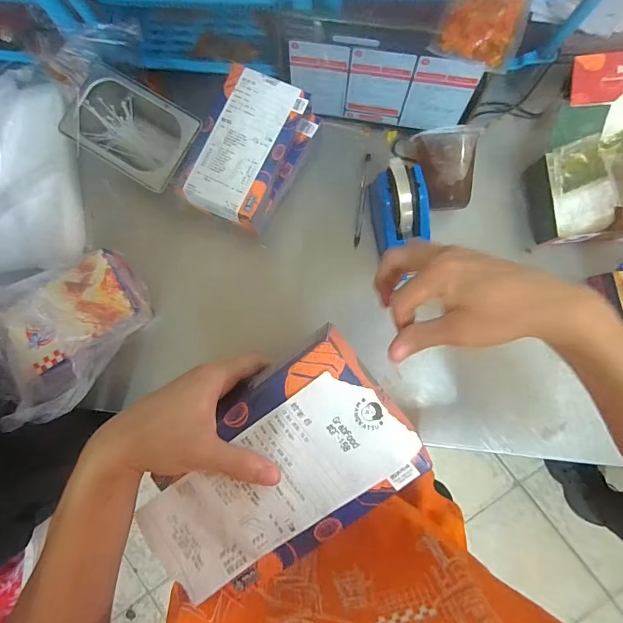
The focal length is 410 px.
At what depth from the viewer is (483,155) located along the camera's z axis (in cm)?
61.5

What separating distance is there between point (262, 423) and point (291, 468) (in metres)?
0.037

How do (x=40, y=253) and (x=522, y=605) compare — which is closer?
(x=522, y=605)

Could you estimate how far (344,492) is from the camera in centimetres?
29.0

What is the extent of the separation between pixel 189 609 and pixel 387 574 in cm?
16.3

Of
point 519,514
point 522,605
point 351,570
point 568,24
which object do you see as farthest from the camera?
point 519,514

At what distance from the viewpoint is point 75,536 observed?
28.6 cm

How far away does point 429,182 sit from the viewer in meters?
0.555

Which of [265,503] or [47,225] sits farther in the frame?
[47,225]

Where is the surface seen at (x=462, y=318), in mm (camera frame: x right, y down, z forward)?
(105, 3, 309)

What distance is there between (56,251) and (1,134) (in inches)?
8.04

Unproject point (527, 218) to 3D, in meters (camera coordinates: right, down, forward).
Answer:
(0.295, -0.133, 0.603)

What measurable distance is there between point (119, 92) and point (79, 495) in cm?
53.0

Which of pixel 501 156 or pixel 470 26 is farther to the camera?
pixel 501 156

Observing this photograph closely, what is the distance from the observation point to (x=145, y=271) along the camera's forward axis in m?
0.620

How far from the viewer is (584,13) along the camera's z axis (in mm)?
475

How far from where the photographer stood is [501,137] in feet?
2.007

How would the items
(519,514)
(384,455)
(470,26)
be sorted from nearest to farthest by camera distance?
(384,455)
(470,26)
(519,514)

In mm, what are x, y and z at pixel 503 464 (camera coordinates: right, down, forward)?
(590, 474, 1399)

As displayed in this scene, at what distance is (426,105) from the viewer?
0.540 m

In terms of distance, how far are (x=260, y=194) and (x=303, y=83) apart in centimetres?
17.6

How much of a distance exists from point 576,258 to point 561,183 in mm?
105

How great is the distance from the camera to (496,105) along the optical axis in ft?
1.968
